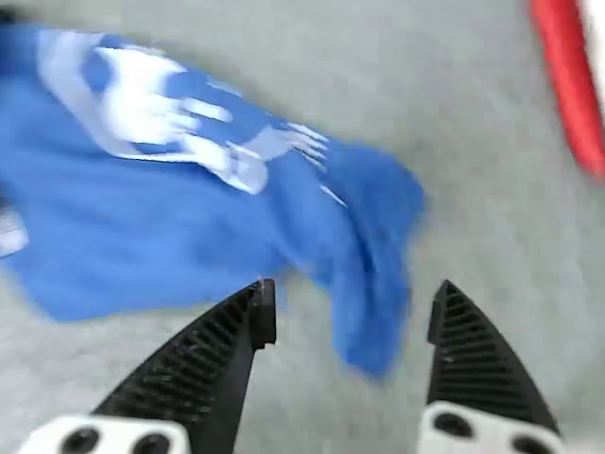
(1) What's farther from the viewpoint: the point at (x=353, y=100) or the point at (x=275, y=180)?
Options: the point at (x=275, y=180) | the point at (x=353, y=100)
Solution: the point at (x=353, y=100)
(2) How much distance separates the camera from the point at (x=395, y=411)?
Options: 289 mm | 147 mm | 567 mm | 75 mm
Solution: 289 mm
(3) Compute the depth of the point at (x=236, y=71) in camera coordinates.
Options: 297 mm | 145 mm
Solution: 297 mm
(4) Checking: how far is the point at (x=53, y=21) from my camera right now?
Options: 431 mm | 131 mm | 290 mm | 195 mm
Solution: 290 mm
(5) How far does the camera sit from the point at (x=60, y=57)?
Options: 130 mm | 518 mm | 260 mm
Solution: 260 mm
